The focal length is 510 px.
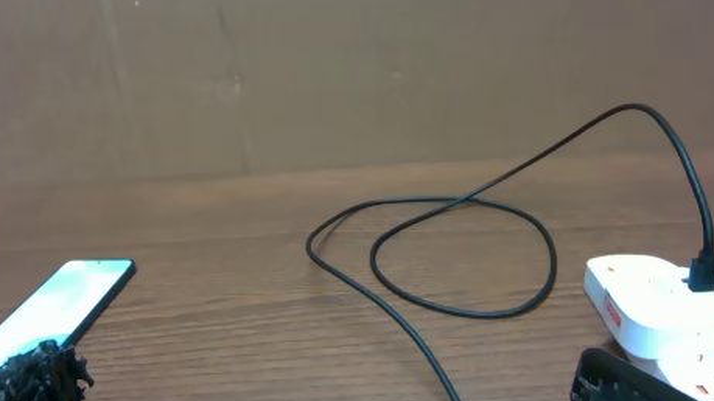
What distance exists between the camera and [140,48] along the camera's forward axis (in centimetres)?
58.2

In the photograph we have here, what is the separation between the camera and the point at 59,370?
0.087 metres

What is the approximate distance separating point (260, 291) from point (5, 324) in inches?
8.14

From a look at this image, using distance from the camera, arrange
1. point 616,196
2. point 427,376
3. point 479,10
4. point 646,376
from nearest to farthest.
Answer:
point 646,376, point 427,376, point 616,196, point 479,10

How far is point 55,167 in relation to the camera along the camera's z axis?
65.5 centimetres

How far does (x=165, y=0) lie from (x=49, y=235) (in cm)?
29.3

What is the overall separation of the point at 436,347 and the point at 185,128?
0.430 metres

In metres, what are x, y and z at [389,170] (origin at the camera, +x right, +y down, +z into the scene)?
(0.039, -0.037, 0.616)

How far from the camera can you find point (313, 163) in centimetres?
63.9

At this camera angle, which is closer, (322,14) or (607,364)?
(607,364)

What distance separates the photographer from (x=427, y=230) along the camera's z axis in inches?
19.09

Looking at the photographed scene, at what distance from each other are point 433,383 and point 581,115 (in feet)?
1.347

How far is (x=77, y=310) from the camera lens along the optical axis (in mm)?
402

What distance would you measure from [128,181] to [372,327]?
17.35 inches

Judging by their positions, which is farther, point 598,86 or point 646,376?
point 598,86

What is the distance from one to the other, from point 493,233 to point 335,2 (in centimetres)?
30.2

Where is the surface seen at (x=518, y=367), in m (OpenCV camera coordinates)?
(0.102, 0.105, 0.327)

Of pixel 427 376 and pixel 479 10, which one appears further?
pixel 479 10

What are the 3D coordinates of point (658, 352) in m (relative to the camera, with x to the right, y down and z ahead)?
(0.165, 0.083, 0.287)

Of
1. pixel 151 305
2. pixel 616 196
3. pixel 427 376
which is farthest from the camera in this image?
pixel 616 196

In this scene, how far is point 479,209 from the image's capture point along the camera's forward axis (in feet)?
1.686

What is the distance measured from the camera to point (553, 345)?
343 mm

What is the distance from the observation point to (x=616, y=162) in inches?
22.98
